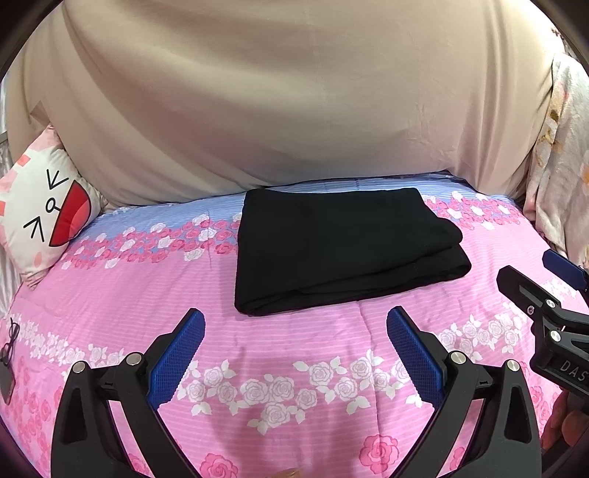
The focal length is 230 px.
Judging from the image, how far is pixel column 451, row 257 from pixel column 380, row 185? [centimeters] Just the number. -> 27
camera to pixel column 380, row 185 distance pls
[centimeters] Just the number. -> 46
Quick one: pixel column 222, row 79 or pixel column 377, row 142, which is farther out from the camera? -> pixel column 377, row 142
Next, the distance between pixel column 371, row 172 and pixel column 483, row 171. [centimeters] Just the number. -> 29
